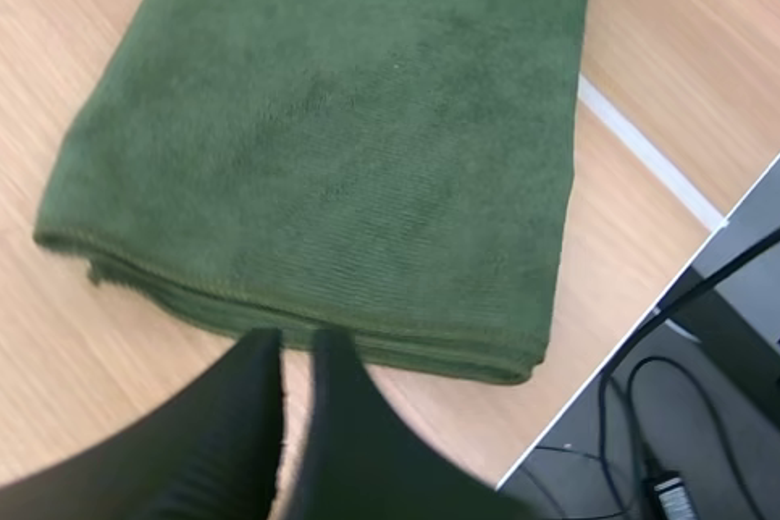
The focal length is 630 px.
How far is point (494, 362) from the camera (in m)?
0.247
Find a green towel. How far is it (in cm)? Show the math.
Pixel: (320, 136)
Opposite edges: (127, 34), (574, 101)
Span in pixels = sqrt((574 - 127)**2 + (101 - 34)**2) = 452 px
True span ~ 20.3 cm
Depth = focal length * true span / span in pixels = 630 * 20.3 / 452 = 28.3 cm
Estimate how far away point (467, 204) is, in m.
0.267
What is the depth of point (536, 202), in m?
0.273
